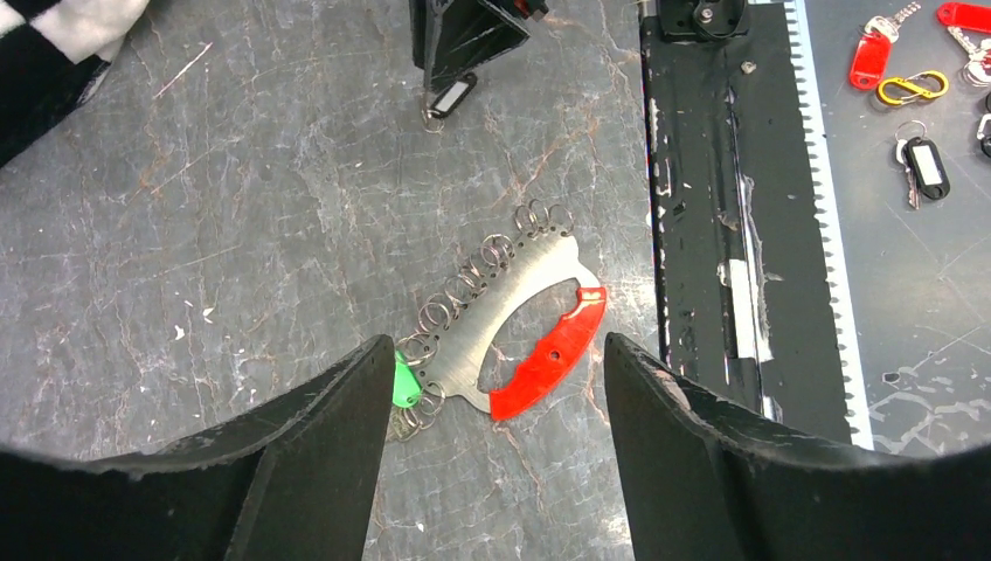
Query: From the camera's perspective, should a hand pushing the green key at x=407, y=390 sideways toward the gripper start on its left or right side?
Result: Left.
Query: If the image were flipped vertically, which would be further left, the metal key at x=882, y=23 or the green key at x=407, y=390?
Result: The green key.
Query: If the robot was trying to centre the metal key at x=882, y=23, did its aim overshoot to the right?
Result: No.
